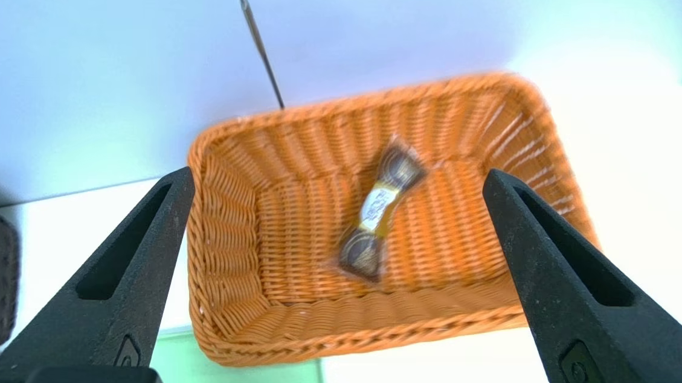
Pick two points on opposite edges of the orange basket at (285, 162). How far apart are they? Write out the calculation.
Actual span: about 29.3 cm
Edge pixels: (188, 251), (578, 187)
Span in the image = sqrt((578 - 188)^2 + (251 - 187)^2) = 395 px
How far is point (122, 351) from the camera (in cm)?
7.2
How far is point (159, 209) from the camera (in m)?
0.096
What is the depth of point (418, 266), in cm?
35.3
